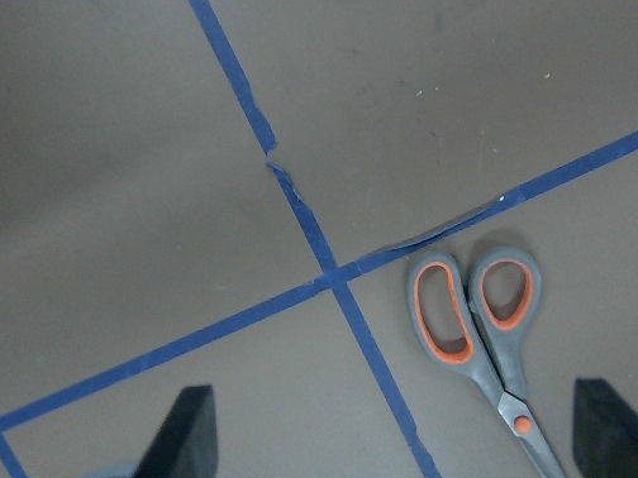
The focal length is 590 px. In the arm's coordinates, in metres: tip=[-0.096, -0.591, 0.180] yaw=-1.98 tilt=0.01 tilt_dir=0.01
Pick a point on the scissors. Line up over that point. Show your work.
Scissors: pixel (486, 354)
Spot straight below the gripper: (371, 252)
Offset right in the picture ~ 0.067 m
Offset up in the picture ~ -0.061 m
Picture right, in the arm's axes = (cos(yaw), sin(yaw)) = (cos(-1.98), sin(-1.98)) = (-0.398, -0.917)
Picture up, in the arm's axes = (-sin(yaw), cos(yaw)) = (0.917, -0.398)
Move = offset right * picture right + offset up * picture up = 0.067 * (-0.398, -0.917) + (-0.061) * (0.917, -0.398) = (-0.083, -0.037) m
Goal = tip + move = (-0.096, -0.591) + (-0.083, -0.037) = (-0.179, -0.628) m
Distance to move = sqrt((-0.083)**2 + (-0.037)**2) = 0.091 m
Lined up to begin with (within 0.02 m)? 0.091 >= 0.02, so no
